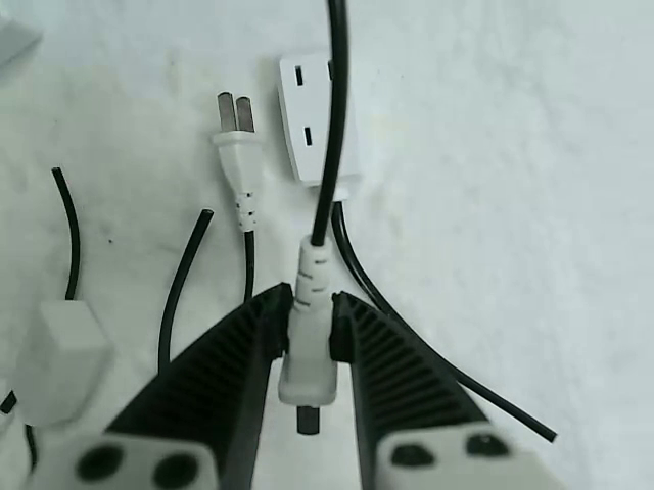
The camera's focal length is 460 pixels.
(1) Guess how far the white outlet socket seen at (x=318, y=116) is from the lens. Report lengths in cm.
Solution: 16.7 centimetres
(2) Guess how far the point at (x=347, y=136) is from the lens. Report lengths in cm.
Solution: 16.7 centimetres
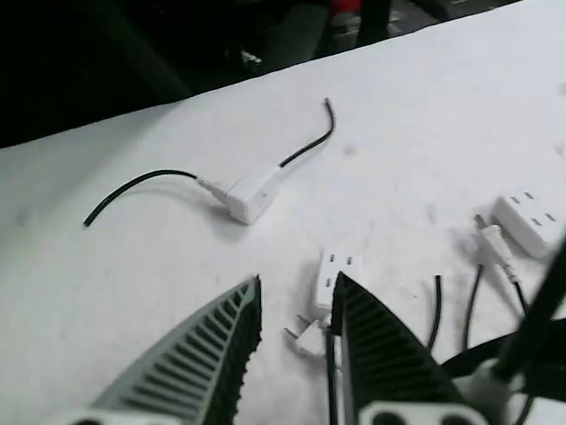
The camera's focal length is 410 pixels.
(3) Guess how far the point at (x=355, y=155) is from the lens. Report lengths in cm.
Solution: 31.8 centimetres
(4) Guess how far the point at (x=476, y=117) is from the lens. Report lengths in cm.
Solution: 33.3 centimetres
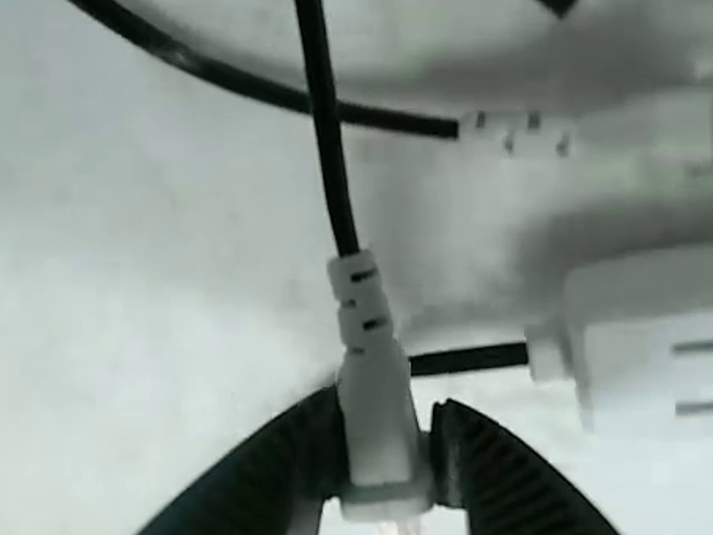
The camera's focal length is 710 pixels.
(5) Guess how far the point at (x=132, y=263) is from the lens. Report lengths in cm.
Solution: 14.2 centimetres
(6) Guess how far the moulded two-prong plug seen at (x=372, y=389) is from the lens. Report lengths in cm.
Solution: 11.9 centimetres
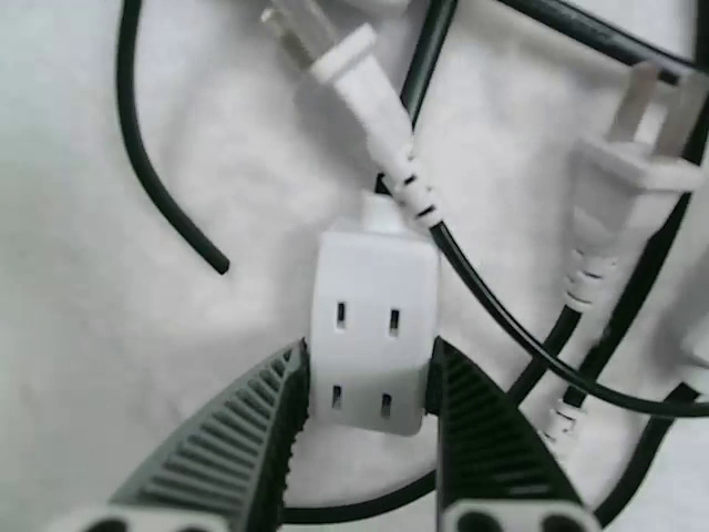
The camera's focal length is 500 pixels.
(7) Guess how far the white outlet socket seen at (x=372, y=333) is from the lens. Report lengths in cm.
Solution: 11.3 centimetres
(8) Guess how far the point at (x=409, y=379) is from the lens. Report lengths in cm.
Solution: 11.6 centimetres
